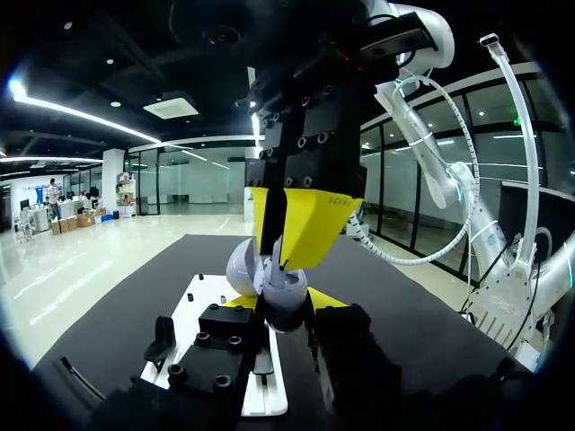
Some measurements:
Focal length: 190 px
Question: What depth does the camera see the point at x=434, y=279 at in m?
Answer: 1.54 metres

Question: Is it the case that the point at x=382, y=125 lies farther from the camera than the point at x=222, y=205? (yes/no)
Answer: No

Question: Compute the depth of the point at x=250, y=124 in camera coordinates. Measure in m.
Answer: 4.42 metres

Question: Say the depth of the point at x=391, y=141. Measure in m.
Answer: 3.03 metres

